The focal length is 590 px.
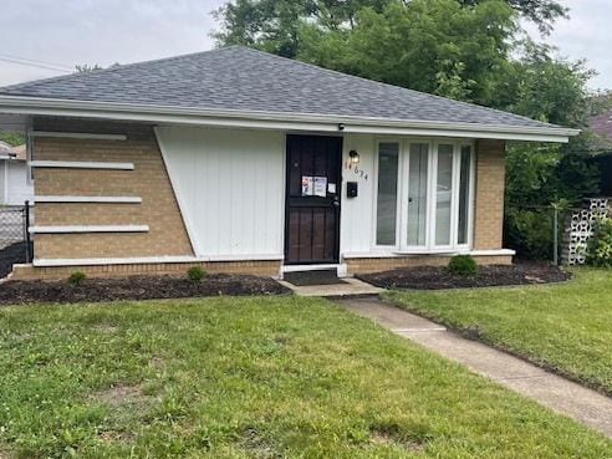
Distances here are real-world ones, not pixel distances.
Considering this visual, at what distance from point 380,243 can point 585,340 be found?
4.09 metres

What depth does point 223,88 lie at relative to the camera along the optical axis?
9119mm

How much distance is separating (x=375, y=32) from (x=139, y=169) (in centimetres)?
975

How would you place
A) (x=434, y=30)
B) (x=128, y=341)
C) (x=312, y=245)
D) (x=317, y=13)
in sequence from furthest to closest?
(x=317, y=13), (x=434, y=30), (x=312, y=245), (x=128, y=341)

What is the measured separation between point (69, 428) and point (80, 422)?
0.10 meters

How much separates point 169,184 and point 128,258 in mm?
1192

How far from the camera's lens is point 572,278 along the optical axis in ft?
33.2

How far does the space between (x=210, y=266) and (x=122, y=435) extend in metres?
5.29

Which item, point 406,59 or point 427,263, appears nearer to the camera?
point 427,263

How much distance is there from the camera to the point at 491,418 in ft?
13.0

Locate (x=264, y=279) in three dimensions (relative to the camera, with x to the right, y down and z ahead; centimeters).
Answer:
(-60, 71, 850)

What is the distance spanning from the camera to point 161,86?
28.3ft

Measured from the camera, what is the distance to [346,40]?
59.8 feet

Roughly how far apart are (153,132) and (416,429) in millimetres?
5884

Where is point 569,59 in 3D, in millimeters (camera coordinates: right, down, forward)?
(5986, -3894, 13834)

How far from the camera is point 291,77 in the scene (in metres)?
10.7

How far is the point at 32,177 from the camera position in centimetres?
776

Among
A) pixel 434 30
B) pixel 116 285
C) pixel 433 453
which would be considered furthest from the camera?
pixel 434 30

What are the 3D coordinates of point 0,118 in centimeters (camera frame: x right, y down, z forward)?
(-431, -156, 809)

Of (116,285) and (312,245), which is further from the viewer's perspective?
(312,245)

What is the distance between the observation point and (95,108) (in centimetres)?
730

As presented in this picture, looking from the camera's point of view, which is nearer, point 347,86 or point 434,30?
point 347,86

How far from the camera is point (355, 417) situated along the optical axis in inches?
151
